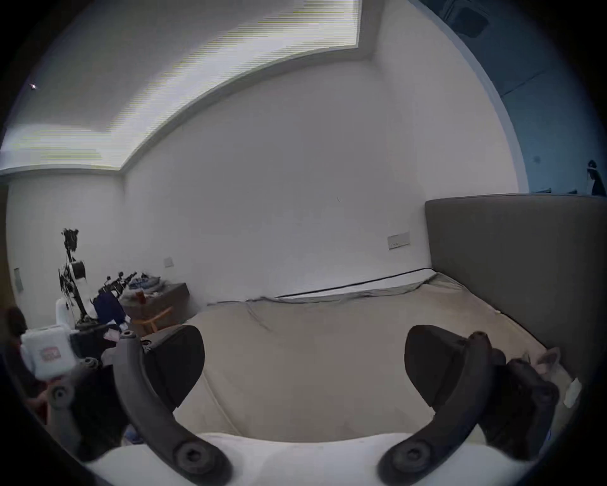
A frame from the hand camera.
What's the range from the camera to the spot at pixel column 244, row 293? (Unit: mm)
1476 millimetres.
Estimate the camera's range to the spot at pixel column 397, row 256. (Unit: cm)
122.3 centimetres.
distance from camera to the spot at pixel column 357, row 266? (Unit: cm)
128.6 centimetres.
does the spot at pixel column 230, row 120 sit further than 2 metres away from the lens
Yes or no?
No.
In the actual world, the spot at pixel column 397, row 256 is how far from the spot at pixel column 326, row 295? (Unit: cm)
60.0 centimetres.
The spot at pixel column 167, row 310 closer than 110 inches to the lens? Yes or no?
Yes.
